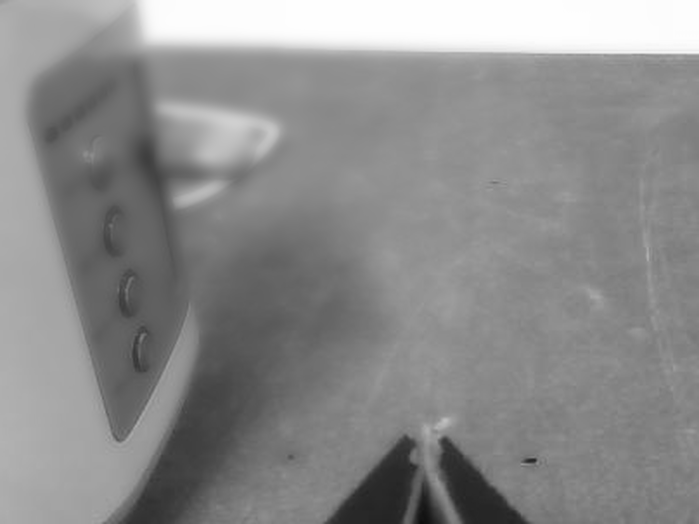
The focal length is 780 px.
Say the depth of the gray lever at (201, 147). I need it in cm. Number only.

25.8

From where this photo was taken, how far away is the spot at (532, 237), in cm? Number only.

42.4

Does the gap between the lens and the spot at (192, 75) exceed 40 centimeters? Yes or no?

Yes.

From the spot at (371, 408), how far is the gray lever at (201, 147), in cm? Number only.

12.1

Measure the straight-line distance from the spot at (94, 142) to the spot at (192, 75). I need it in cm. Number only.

47.6

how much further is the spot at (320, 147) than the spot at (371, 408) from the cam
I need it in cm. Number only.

22.7

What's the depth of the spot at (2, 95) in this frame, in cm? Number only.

17.9

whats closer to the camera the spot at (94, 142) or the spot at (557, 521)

spot at (94, 142)

